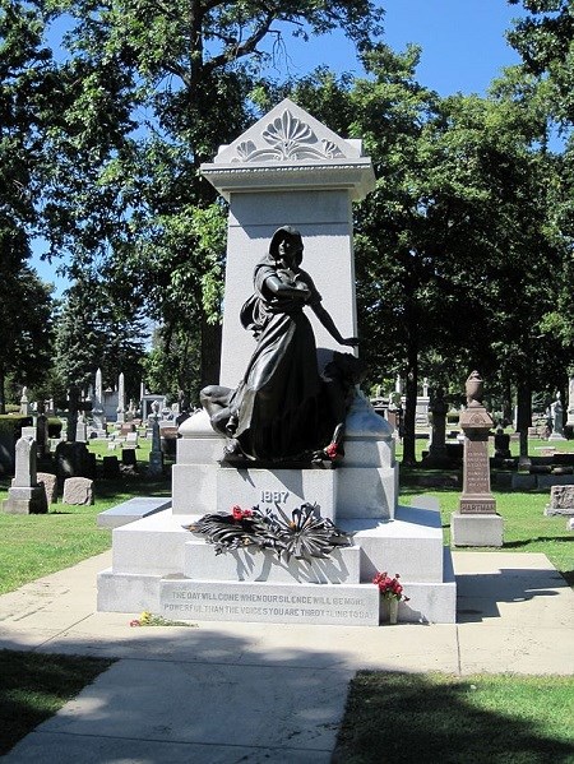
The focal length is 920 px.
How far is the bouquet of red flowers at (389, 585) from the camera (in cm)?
684.4
